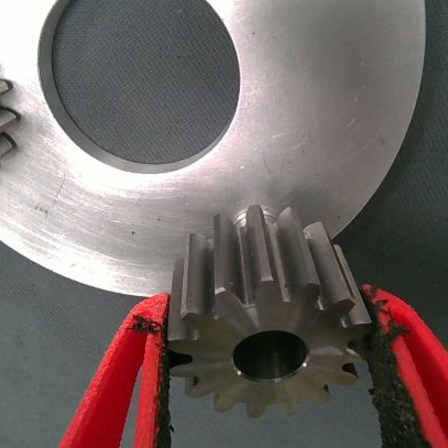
Please check if the smaller gear's width goes beyond 2 centimetres. yes
